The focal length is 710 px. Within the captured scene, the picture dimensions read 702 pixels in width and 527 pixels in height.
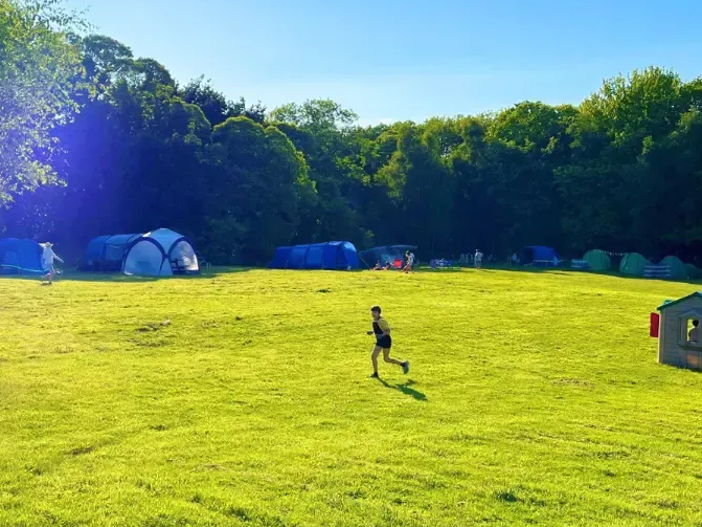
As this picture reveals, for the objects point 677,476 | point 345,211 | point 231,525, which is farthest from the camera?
point 345,211

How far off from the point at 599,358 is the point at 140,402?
10.8 meters

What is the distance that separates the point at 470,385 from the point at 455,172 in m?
49.1

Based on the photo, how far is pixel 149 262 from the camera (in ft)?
117

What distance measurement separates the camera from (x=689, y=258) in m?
54.8

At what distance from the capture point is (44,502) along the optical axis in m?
6.91

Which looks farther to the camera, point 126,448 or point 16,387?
point 16,387

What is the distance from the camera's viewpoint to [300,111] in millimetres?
66850

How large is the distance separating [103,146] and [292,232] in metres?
13.9

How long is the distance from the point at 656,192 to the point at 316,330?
42360 mm

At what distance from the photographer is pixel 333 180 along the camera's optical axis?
5596 centimetres

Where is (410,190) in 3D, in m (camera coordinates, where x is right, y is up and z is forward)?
(4.78, 5.91, 56.81)

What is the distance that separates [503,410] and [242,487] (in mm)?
5533

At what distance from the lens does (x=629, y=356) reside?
17316mm

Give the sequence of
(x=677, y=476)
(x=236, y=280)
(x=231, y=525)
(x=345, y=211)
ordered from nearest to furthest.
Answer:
(x=231, y=525) → (x=677, y=476) → (x=236, y=280) → (x=345, y=211)

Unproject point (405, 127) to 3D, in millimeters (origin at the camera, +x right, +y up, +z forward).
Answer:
(4599, 11548, 59766)

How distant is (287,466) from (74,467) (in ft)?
7.87

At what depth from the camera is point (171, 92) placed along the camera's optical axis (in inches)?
2012

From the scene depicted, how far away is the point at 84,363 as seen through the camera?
14.6 m

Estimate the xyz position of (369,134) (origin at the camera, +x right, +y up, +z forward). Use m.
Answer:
(1.91, 13.16, 71.94)

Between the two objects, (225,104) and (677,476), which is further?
(225,104)

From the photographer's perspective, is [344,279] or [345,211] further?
[345,211]

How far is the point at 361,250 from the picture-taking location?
48889 mm
